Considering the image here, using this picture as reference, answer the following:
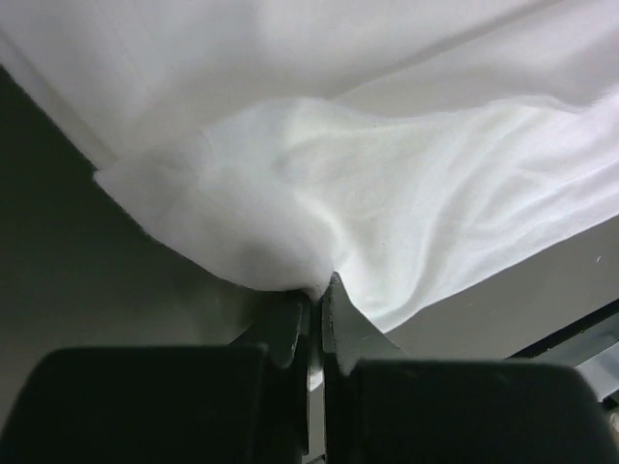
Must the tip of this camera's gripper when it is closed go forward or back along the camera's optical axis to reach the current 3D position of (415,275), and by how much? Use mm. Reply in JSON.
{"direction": "forward", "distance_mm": 23}

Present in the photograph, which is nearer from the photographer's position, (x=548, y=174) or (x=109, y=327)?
(x=109, y=327)

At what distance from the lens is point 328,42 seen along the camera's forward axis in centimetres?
10.1

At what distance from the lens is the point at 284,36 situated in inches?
3.75

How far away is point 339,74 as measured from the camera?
109 mm

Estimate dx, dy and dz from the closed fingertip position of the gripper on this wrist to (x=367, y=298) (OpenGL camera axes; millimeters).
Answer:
(22, -10, -19)

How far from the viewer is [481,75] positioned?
0.128 metres

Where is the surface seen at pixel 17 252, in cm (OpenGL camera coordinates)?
(-8.1, -0.6, -10.2)

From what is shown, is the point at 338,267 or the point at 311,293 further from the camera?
the point at 338,267

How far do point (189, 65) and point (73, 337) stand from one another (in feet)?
0.329

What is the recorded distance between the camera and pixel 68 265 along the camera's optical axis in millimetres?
111

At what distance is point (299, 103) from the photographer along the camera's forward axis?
0.108 meters

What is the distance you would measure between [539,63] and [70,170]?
0.154 m

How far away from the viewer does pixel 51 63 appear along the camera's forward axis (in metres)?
0.079

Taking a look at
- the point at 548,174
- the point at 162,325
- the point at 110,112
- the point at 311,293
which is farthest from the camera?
the point at 548,174

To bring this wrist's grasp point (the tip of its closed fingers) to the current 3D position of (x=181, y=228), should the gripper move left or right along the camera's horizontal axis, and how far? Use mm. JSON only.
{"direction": "left", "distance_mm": 42}

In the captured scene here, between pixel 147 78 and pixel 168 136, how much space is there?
1.5 cm

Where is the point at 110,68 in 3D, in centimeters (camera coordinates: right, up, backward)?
(-4.6, 3.7, -8.4)

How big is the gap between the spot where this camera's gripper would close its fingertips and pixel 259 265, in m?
0.031

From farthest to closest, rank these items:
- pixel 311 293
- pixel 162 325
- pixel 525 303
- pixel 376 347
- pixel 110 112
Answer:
pixel 525 303
pixel 162 325
pixel 311 293
pixel 110 112
pixel 376 347

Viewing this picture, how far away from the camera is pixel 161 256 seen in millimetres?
124

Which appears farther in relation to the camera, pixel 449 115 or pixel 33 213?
pixel 449 115

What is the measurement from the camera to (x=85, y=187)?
3.92 inches

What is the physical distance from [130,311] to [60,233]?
1.57 inches

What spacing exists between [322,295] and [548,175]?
0.410 feet

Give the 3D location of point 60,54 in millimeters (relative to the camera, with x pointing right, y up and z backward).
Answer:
(-54, 38, -79)

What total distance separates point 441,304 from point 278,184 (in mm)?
158
